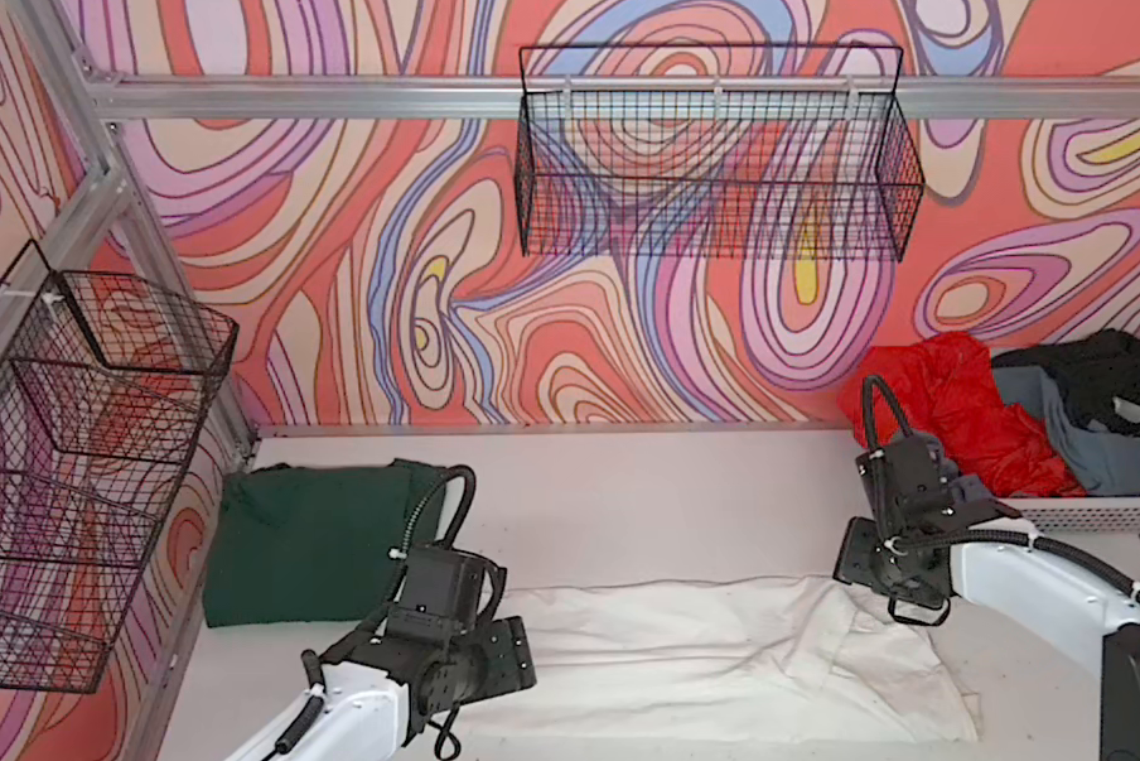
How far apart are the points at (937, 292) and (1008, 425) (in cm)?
19.1
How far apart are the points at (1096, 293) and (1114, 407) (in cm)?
14.3
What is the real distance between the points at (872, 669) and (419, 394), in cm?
68.5
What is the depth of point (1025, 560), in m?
0.65
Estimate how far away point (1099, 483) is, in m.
1.08
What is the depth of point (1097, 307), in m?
1.16
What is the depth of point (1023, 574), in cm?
64.4
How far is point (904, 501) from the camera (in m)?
0.79
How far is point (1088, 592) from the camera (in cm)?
59.7
